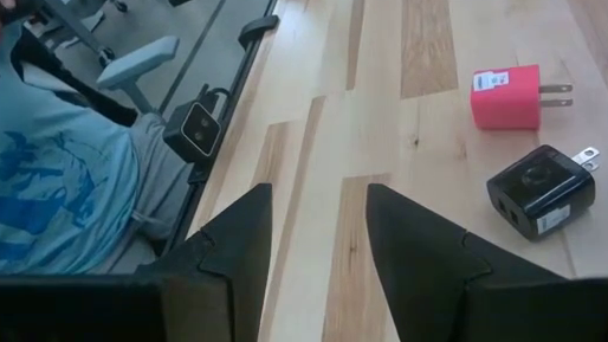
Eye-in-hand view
Q1. In this image, is the black charger at (541, 192) narrower than 9.2 centimeters? Answer yes or no.
A1. yes

Q2. Using depth, how far is the pink charger at (508, 103) from the black charger at (541, 192)? I need it in cm. A rough figure will do.
A2. 7 centimeters

Q3. What's your best estimate of how long the black charger at (541, 192) is? I need it in cm. A rough figure will do.
A3. 6 centimeters

Q4. Along the viewing direction, how far away is the pink charger at (508, 103)? I need it in cm. A rough figure will do.
A4. 24 centimeters

